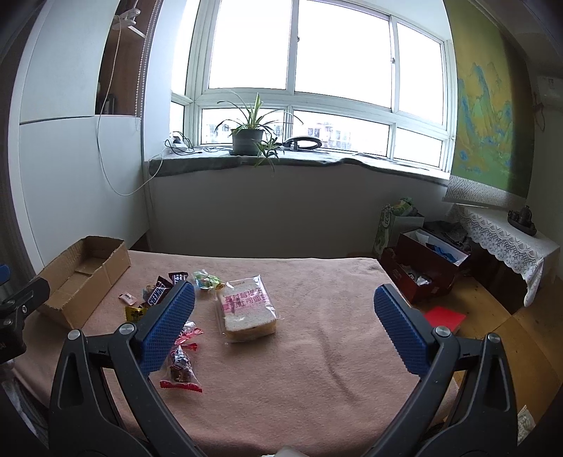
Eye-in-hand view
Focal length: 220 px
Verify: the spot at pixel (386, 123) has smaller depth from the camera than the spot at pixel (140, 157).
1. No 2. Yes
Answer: 1.
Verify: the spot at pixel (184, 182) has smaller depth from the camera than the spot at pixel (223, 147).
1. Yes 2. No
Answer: 1.
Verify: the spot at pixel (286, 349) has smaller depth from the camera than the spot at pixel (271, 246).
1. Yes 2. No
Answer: 1.
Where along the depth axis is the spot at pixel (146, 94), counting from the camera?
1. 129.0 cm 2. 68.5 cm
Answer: 2.
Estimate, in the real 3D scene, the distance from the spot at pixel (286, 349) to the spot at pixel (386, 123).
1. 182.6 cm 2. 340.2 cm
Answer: 1.
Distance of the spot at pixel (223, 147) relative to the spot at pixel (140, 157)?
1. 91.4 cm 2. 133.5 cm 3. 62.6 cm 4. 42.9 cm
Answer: 3.
